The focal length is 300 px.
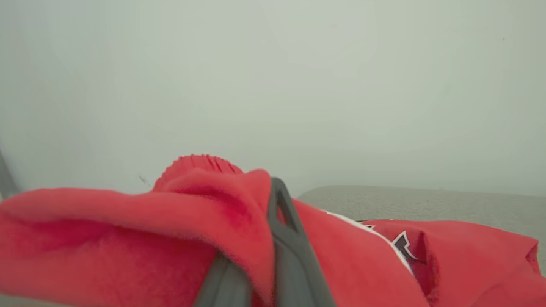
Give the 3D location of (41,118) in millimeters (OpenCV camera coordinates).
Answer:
(-691, -109, 875)

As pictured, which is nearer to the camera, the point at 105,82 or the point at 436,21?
the point at 436,21

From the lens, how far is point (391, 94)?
756 mm

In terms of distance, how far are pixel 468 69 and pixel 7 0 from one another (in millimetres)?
1137

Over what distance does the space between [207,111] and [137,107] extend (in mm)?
202

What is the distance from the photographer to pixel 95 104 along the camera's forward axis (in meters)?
0.845

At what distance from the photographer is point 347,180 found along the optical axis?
0.838 metres

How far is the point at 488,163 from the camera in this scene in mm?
781

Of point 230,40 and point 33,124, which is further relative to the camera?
point 33,124

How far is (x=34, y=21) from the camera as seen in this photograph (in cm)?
79.5

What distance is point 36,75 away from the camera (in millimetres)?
838

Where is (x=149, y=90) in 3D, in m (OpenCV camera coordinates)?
(-0.328, -0.167, 0.817)

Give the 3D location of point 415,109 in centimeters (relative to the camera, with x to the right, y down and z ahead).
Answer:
(33.1, -9.9, 76.0)

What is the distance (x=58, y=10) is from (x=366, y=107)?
80.5cm

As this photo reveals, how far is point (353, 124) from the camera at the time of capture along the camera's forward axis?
78.8 centimetres

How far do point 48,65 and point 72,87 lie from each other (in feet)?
0.274

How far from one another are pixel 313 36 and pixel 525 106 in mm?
500

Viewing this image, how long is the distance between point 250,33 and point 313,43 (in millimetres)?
146

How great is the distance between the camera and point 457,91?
73.7cm

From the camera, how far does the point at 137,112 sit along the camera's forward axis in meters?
0.840
